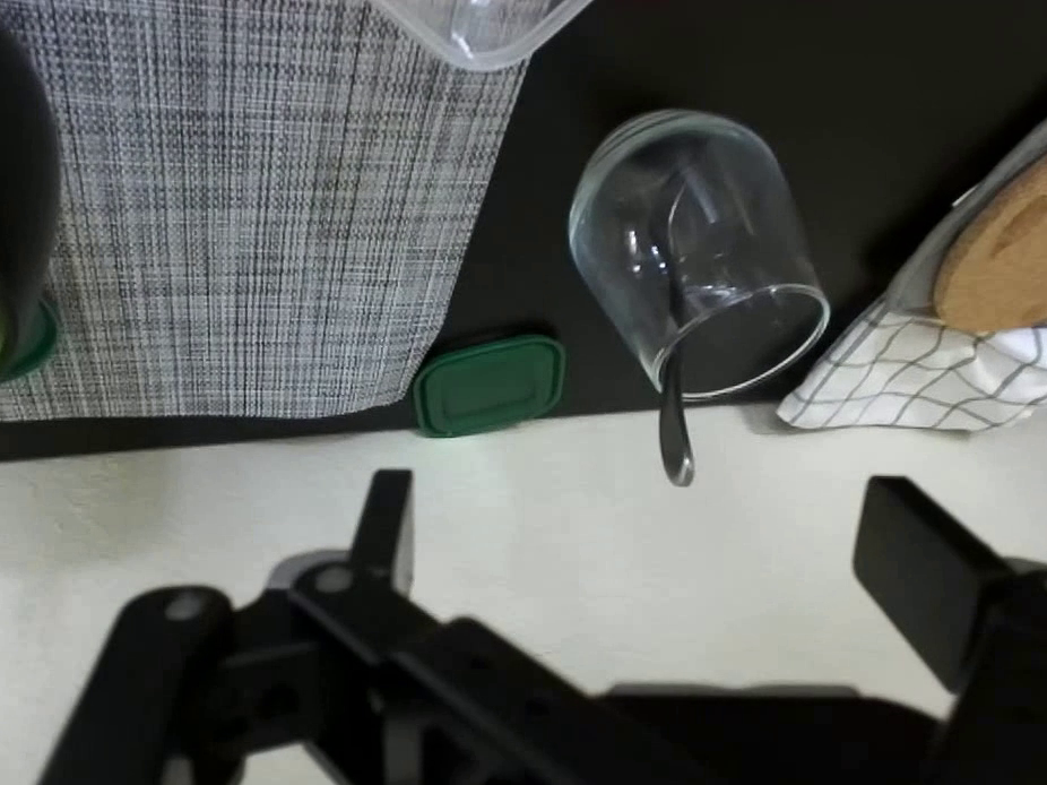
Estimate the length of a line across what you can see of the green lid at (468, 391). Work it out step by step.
Physical size ~ 8.8 cm
Edges: (414, 403), (563, 370)
Apparent size = sqrt((563 - 414)**2 + (403 - 370)**2) = 153 px
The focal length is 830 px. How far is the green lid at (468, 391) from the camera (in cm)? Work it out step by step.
Distance from the camera = focal length * physical size / apparent size = 830 * 8.8 / 153 = 47.7 cm
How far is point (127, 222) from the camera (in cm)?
32.2
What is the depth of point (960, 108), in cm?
38.9
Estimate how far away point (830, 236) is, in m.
0.449
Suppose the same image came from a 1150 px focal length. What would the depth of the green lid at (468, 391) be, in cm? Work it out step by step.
Distance from the camera = focal length * physical size / apparent size = 1150 * 8.8 / 153 = 66.1 cm
